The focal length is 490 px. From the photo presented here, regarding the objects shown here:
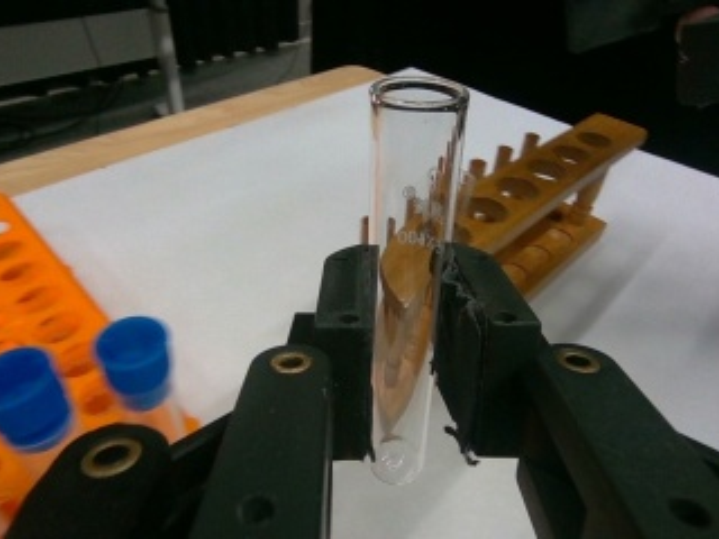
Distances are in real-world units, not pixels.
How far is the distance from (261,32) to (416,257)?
266.2cm

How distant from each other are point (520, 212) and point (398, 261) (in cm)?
16.8

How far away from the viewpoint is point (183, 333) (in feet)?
0.878

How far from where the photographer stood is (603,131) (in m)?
0.304

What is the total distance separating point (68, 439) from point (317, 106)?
0.454 meters

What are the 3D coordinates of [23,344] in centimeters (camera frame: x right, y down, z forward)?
(-13.5, 3.0, 19.5)

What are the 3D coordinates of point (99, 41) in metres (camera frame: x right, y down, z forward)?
(-0.819, -0.720, 1.530)

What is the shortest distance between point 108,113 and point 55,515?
83.00 inches

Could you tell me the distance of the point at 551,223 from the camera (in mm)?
344

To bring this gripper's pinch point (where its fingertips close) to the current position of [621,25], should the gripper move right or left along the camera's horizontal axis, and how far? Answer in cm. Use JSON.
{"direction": "right", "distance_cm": 10.5}

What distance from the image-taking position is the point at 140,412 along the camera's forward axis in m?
0.116

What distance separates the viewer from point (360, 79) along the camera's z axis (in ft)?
2.053

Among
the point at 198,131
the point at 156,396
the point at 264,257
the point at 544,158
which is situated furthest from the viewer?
the point at 198,131

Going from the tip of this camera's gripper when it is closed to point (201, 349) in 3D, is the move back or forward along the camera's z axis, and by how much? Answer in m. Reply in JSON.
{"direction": "forward", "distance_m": 0.146}

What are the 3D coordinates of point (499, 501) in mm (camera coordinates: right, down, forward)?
(60, 100, 208)

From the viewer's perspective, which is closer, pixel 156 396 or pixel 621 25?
pixel 156 396

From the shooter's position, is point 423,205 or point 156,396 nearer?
point 423,205

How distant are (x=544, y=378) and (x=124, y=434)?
56 millimetres

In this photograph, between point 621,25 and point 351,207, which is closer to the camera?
point 621,25

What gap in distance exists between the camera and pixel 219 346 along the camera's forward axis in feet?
0.860

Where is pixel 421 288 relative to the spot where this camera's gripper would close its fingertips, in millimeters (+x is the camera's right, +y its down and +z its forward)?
(0, -5, -35)

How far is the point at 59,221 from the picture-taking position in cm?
33.6

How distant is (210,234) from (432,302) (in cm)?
27.9

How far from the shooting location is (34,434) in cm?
10.1

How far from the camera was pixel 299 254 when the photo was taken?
1.071 feet

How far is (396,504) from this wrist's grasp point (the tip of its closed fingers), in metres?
0.129

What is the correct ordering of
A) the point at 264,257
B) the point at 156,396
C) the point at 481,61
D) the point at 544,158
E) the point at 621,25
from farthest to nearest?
the point at 481,61 → the point at 264,257 → the point at 544,158 → the point at 621,25 → the point at 156,396
